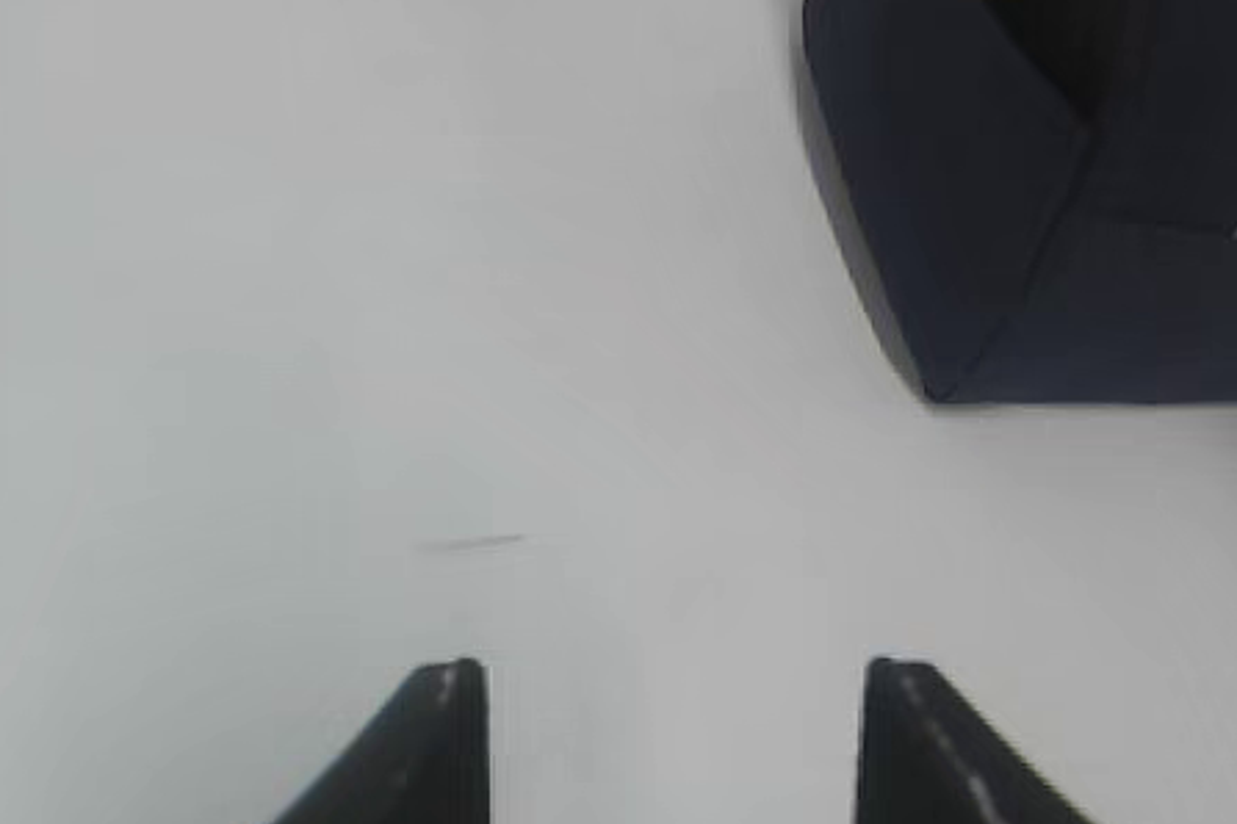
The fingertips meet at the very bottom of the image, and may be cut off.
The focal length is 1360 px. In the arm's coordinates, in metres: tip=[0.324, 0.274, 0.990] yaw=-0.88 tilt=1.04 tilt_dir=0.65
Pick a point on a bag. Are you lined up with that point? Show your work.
Bag: at (1119, 15)
Going straight down, the gripper lands: below the picture
Error right in the picture ≈ 0.130 m
Error up in the picture ≈ 0.258 m
Picture right, in the arm's axes = (cos(yaw), sin(yaw)) = (cos(-0.88), sin(-0.88)) = (0.637, -0.771)
Picture up, in the arm's axes = (-sin(yaw), cos(yaw)) = (0.771, 0.637)
Move = error right × picture right + error up × picture up = 0.130 × (0.637, -0.771) + 0.258 × (0.771, 0.637) = (0.282, 0.064) m
Goal = tip + move = (0.324, 0.274) + (0.282, 0.064) = (0.606, 0.338) m
Distance to move = √(0.282² + 0.064²) = 0.289 m
Lined up (within 0.02 m)? 0.289 ≥ 0.02, so no
